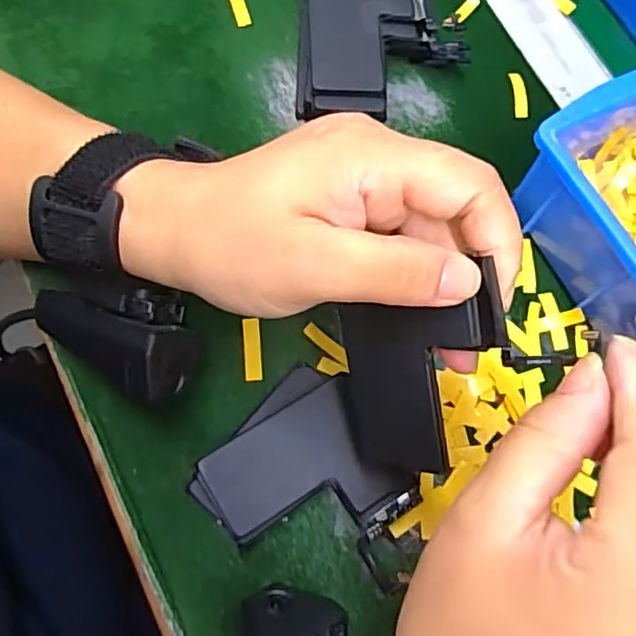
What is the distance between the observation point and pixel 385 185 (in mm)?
174

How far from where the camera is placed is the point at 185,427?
27.3 centimetres

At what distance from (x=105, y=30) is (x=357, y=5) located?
13.7cm

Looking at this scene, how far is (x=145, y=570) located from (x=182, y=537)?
0.019 meters

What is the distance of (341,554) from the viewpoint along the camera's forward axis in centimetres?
26.2

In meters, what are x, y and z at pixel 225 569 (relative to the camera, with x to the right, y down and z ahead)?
(-0.039, 0.104, 0.255)

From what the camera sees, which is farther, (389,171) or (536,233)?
(536,233)

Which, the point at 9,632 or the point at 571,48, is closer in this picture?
the point at 9,632

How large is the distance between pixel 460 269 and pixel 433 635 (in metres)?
0.100

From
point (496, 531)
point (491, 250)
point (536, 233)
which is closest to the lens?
point (496, 531)

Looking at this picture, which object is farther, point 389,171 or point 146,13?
point 146,13

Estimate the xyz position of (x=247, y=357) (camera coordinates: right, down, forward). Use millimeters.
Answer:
(-33, 18, 284)

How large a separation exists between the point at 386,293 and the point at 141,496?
15.3 centimetres

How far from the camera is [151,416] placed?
27.5 centimetres

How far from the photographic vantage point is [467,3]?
0.357 metres

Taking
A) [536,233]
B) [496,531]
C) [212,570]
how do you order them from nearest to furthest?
[496,531], [212,570], [536,233]

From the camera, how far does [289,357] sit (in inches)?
11.28

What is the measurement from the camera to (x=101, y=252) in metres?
0.207

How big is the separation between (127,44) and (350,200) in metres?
0.223

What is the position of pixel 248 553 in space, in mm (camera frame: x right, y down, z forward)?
(-29, 99, 258)

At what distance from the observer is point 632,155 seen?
309 mm

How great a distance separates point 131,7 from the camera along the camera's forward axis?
0.339 meters

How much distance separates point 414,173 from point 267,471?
141 mm
